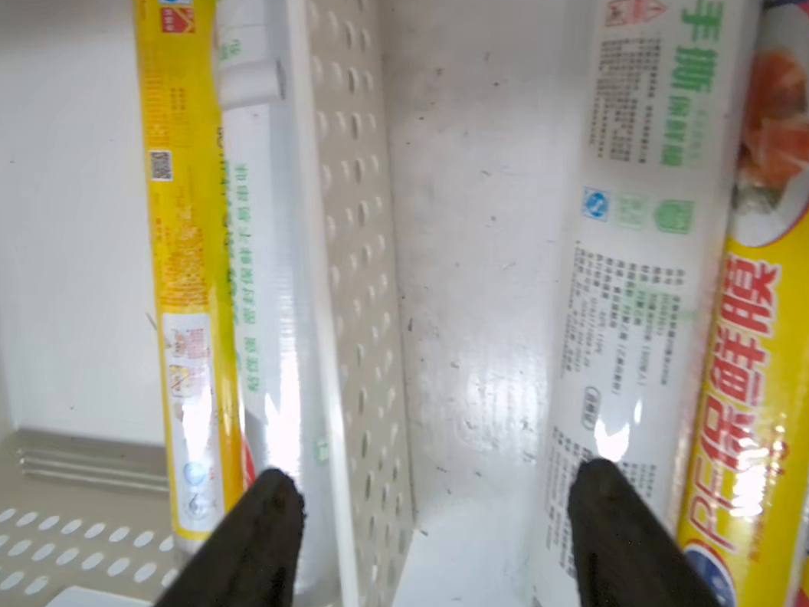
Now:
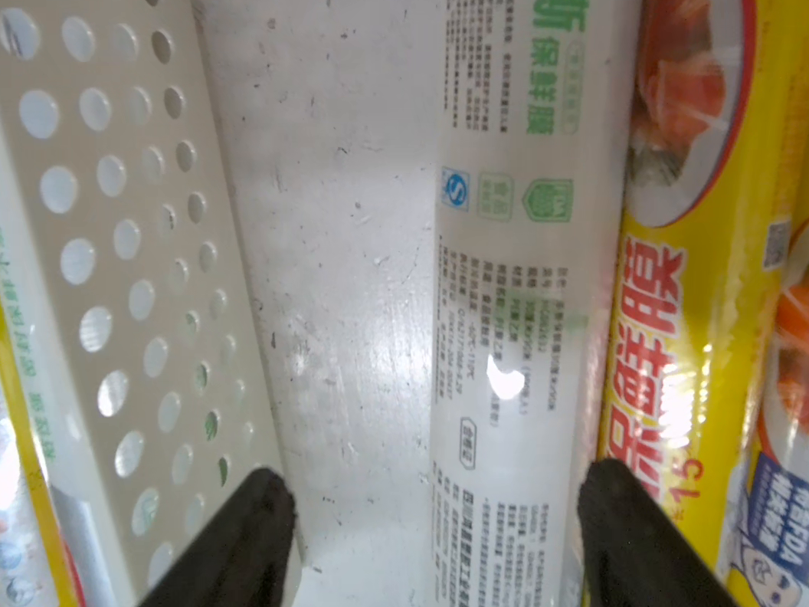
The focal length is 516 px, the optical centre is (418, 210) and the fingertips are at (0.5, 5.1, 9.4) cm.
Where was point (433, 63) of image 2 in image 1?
[568, 109]
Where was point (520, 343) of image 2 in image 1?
[643, 327]
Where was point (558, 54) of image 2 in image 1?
[688, 108]
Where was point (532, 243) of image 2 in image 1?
[658, 248]
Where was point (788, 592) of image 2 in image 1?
out of view
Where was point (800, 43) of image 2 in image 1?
out of view
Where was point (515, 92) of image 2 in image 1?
[653, 134]
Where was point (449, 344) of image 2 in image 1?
[580, 327]
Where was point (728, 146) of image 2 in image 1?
out of view
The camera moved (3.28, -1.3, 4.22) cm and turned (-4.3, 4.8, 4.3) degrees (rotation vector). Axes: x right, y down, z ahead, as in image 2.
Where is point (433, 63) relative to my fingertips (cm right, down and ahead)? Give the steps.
Same point in image 1: (568, 109)
Lens distortion: small
Without the rotation = (568, 109) rotated by (4.3, -4.8, -4.3) degrees = (515, 61)
Parallax in x = 515 - 433 = 82 px
Pixels from centre = 515 - 418 = 97 px
Depth = (focal length · move right - pixels from centre · move ahead) / parallax = (516 · 3.28 - 97 · 4.22) / 82 = (1692.48 - 409.34) / 82 = 1283.14 / 82 = 15.6 cm
Right of the camera ≈ 0.4 cm
Down from the camera ≈ -4.1 cm
Offset = (right, down, depth) - fingertips = (0.4, -4.1, 15.6) - (0.5, 5.1, 9.4) = (-0.1, -9.2, 6.2) cm
Between the fingers? no
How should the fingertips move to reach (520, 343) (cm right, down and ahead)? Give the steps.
Same point in image 1: (643, 327)
Lens distortion: small
Without the rotation = (643, 327) rotated by (4.3, -4.8, -4.3) degrees = (597, 269)
Parallax in x = 597 - 520 = 77 px
Pixels from centre = 597 - 418 = 179 px
Depth = (focal length · move right - pixels from centre · move ahead) / parallax = (516 · 3.28 - 179 · 4.22) / 77 = (1692.48 - 755.38) / 77 = 937.1 / 77 = 12.2 cm
Right of the camera ≈ 2.4 cm
Down from the camera ≈ 2.9 cm
Offset = (right, down, depth) - fingertips = (2.4, 2.9, 12.2) - (0.5, 5.1, 9.4) = (1.9, -2.2, 2.8) cm
Between the fingers? no
